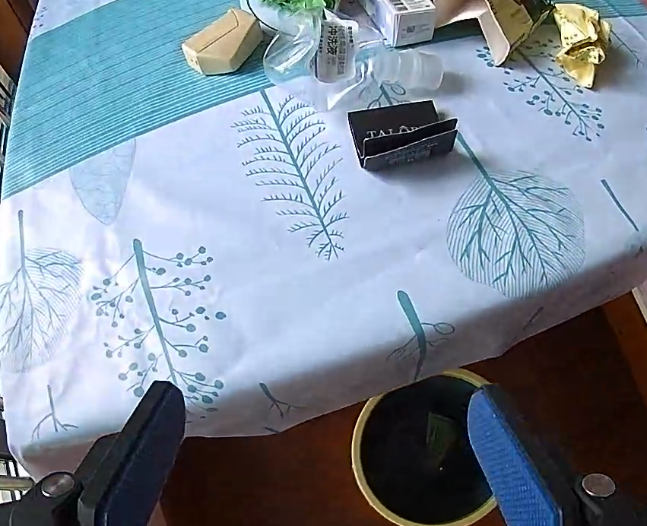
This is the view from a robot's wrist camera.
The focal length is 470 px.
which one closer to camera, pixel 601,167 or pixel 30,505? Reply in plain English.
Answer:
Pixel 30,505 is in front.
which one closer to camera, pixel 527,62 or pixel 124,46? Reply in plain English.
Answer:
Pixel 527,62 is in front.
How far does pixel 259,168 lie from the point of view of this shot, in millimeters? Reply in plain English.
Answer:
The camera is 304 mm from pixel 259,168.
